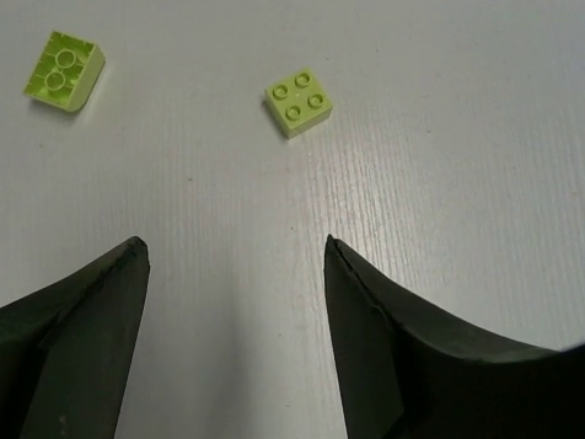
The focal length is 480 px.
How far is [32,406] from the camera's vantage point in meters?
0.072

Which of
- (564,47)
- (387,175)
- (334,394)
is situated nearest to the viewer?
(334,394)

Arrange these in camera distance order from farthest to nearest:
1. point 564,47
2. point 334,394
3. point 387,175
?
point 564,47 > point 387,175 > point 334,394

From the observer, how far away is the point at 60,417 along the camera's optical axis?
8.4cm

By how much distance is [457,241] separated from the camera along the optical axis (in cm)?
31.0

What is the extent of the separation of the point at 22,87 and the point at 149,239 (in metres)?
0.139

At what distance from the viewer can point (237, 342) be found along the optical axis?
11.51 inches

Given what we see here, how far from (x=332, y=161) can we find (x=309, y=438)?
0.550 ft

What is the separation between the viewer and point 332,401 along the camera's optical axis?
291mm

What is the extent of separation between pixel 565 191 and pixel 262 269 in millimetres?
201

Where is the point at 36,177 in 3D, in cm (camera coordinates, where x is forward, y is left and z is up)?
(30.1, 16.7, 2.7)

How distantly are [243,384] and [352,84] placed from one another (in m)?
0.203

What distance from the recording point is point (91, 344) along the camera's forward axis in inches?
3.86

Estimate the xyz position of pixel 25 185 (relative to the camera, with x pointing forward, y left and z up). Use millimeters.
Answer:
(300, 174, 22)

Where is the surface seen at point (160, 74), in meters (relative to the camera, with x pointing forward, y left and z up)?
(0.317, 0.090, 0.098)

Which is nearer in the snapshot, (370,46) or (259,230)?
(259,230)

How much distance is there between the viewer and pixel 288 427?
0.287 meters

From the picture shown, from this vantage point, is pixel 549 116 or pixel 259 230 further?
pixel 549 116

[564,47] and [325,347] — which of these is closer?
[325,347]

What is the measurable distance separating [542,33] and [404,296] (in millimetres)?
313

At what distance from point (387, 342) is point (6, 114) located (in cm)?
31.8

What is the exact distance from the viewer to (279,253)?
302mm

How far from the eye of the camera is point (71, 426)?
0.292 feet
